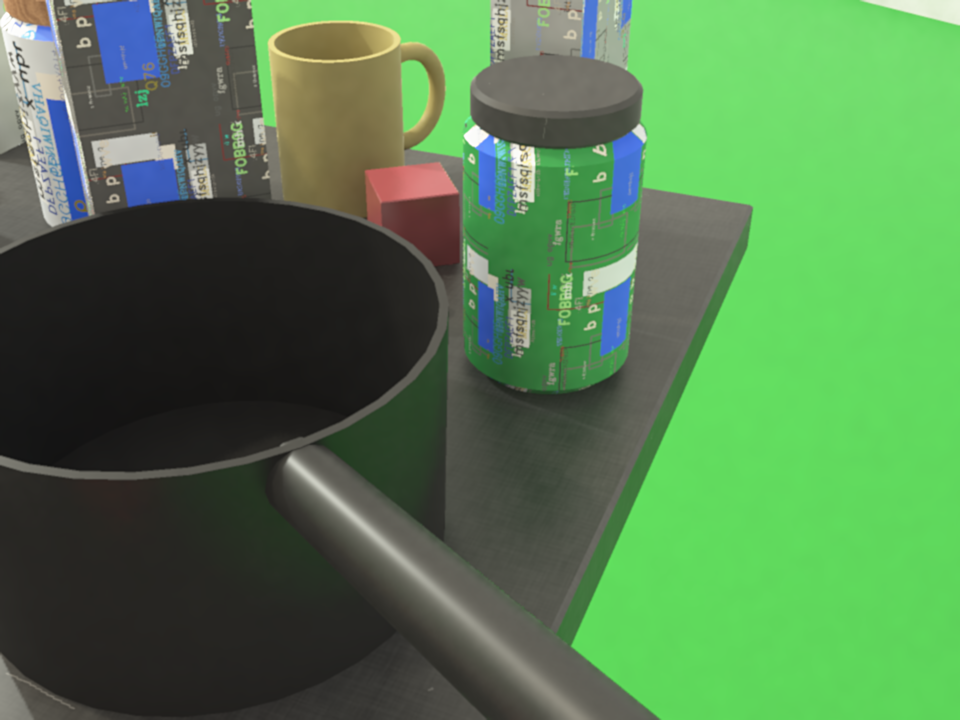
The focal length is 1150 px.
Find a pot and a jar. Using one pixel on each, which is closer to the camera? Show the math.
Pot: pixel (214, 544), depth ≈ 31.4 cm
Jar: pixel (551, 220), depth ≈ 44.4 cm
Depths: 31.4 < 44.4
Closer to the camera: pot
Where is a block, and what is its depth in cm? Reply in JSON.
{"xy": [417, 208], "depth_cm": 57.0}
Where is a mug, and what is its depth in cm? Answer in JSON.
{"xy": [344, 108], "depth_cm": 60.2}
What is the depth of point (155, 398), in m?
0.472
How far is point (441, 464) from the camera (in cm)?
38.4
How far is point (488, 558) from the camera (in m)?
0.410
